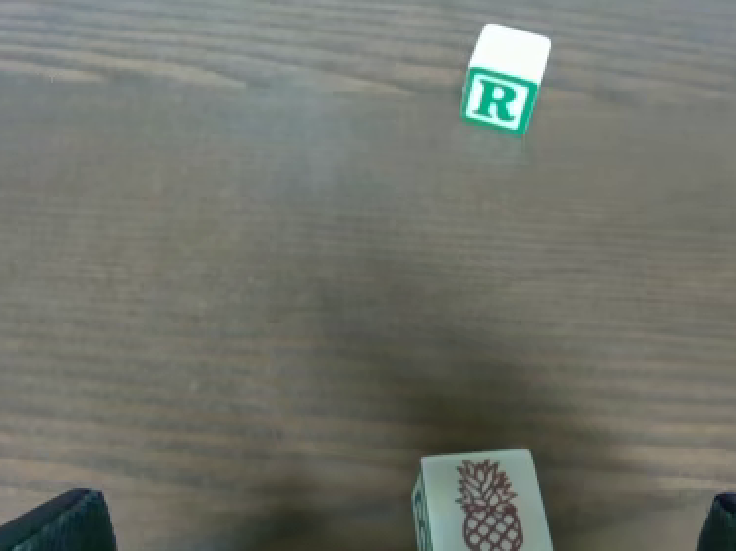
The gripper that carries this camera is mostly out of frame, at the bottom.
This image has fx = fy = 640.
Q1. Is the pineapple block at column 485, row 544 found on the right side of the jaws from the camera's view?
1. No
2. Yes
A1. 2

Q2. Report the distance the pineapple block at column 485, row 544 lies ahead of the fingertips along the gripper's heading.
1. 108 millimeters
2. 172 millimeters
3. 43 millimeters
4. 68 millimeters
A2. 3

